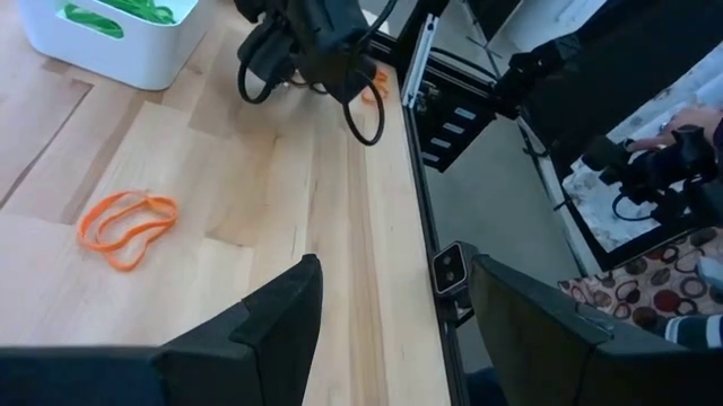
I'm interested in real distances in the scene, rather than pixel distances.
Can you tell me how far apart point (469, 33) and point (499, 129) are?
144.2cm

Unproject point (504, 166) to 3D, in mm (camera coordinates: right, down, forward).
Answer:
(930, -269, 2429)

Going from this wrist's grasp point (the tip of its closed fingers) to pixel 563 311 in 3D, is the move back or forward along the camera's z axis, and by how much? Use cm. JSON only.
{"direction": "back", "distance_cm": 4.0}

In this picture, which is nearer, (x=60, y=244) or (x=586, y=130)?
(x=60, y=244)

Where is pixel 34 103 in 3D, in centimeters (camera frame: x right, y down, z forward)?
(-28.3, -8.9, 31.1)

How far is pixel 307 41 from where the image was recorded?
324 mm

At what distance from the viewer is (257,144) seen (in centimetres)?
39.9

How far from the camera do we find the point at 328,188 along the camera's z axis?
406 millimetres

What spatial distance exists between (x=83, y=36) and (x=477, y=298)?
407mm

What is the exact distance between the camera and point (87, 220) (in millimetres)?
273

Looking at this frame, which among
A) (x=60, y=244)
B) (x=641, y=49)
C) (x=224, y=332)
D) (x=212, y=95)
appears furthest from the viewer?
(x=641, y=49)

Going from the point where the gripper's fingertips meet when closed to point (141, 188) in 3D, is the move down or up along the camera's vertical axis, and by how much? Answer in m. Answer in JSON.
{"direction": "up", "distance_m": 0.034}

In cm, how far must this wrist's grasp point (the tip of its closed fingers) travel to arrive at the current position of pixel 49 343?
24.3

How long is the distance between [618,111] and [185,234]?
2530mm

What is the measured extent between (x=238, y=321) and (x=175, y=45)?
1.220 ft

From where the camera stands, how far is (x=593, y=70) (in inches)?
96.03

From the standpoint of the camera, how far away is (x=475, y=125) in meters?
0.752

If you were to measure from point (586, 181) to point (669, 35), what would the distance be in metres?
0.894

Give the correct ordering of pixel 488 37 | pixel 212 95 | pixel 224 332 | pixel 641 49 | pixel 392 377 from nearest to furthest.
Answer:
pixel 224 332
pixel 392 377
pixel 212 95
pixel 641 49
pixel 488 37

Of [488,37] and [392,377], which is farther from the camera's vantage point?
[488,37]

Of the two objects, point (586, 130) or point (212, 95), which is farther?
point (586, 130)

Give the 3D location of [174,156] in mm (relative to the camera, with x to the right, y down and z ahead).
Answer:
(-179, -48, 342)

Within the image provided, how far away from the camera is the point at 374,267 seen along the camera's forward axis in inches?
14.54

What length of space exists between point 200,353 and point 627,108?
2.616 meters

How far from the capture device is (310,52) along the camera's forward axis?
12.92 inches

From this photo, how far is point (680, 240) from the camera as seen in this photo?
1.733m

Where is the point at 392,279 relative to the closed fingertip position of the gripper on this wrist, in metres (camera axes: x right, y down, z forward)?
(0.018, 0.054, 0.261)
